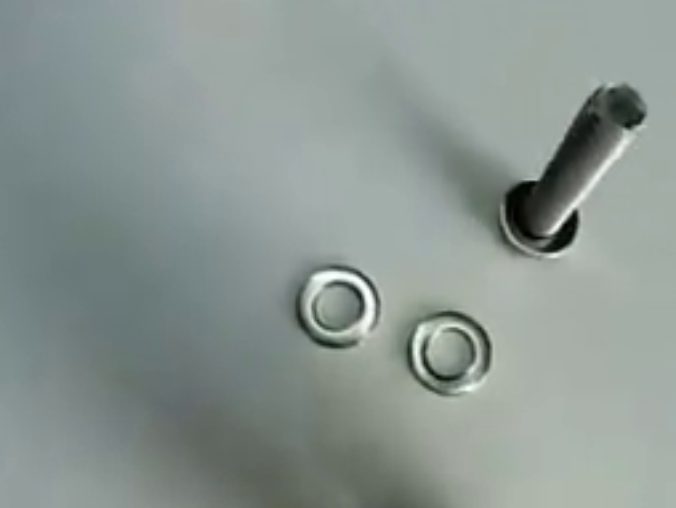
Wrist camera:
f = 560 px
| the washer at pixel [331, 280] depth (from camera) (m) | 0.13 |
| true width of the washer at pixel [331, 280] (m) | 0.02 |
